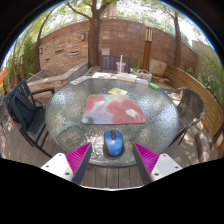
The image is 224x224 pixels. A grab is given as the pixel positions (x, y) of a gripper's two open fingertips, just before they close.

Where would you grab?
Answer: [[100, 142], [127, 145]]

